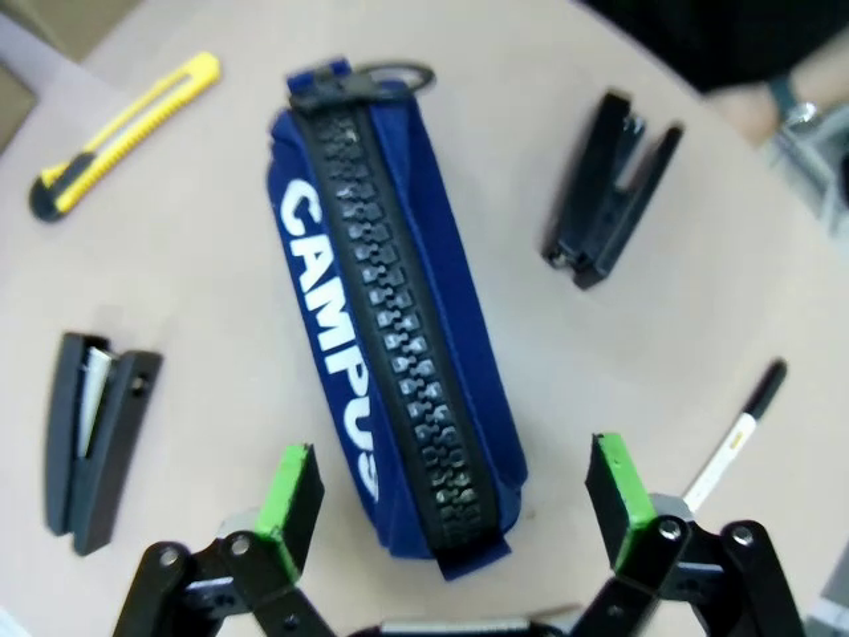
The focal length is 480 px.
How far should the jaws open to grab the navy case seen at x=464, y=319? (in millimetres)
=> 83 millimetres.
How far is the navy case seen at x=464, y=319 from me, looking through this camera? (in millimetres)
=> 220 millimetres.
